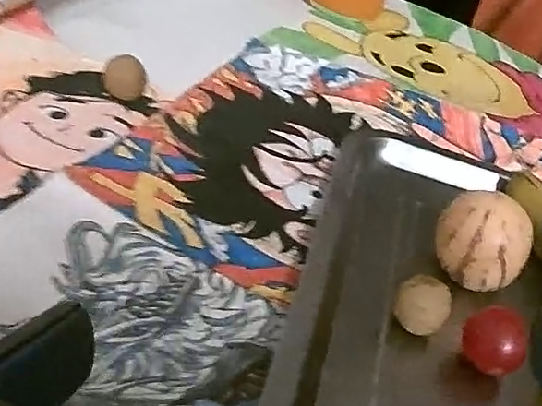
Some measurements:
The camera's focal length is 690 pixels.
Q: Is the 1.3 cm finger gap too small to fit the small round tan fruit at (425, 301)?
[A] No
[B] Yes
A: [B] Yes
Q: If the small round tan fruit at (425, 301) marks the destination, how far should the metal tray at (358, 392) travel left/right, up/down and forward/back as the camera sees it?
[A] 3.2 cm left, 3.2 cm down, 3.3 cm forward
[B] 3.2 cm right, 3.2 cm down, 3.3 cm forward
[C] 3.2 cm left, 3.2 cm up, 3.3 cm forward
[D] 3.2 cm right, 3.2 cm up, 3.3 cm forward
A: [D] 3.2 cm right, 3.2 cm up, 3.3 cm forward
